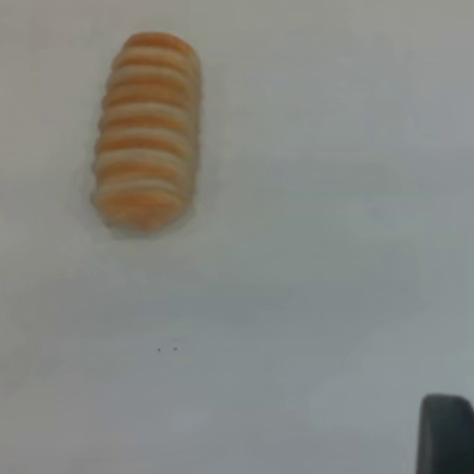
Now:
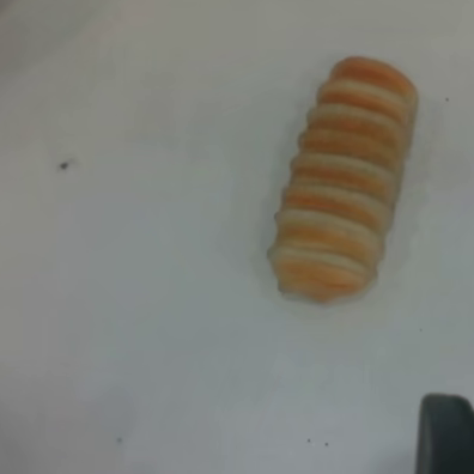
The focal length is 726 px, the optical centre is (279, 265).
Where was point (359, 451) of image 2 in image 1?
[204, 349]
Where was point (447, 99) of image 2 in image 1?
[226, 65]
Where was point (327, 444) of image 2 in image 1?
[174, 351]
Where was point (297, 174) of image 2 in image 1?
[105, 128]
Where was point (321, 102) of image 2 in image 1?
[116, 68]
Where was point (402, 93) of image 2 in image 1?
[184, 53]
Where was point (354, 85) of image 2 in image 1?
[142, 50]
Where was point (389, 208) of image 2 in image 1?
[191, 143]
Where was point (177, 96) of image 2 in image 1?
out of view
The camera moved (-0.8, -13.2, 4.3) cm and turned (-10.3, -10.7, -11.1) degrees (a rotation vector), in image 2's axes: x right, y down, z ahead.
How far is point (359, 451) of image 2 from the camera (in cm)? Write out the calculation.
In image 1: (204, 349)
Lens distortion: small
Corrected for the turn = (204, 349) rotated by (10.3, 10.7, 11.1) degrees = (337, 216)
Disparity in y = 216 - 451 = -235 px
Pixels from centre = 216 - 265 = -49 px
Depth = (focal length * move down - pixels from centre * move ahead) / disparity = (726 * (-13.2) - (-49) * 4.3) / (-235) = (-9583.2 - (-210.7)) / (-235) = -9372.5 / (-235) = 39.9 cm
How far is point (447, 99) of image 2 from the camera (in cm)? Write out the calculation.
In image 1: (226, 65)
Lens distortion: small
Corrected for the turn = (226, 65) rotated by (10.3, 10.7, 11.1) degrees = (419, -80)
Disparity in y = -80 - 99 = -179 px
Pixels from centre = -80 - 265 = -345 px
Depth = (focal length * move down - pixels from centre * move ahead) / disparity = (726 * (-13.2) - (-345) * 4.3) / (-179) = (-9583.2 - (-1483.5)) / (-179) = -8099.7 / (-179) = 45.2 cm
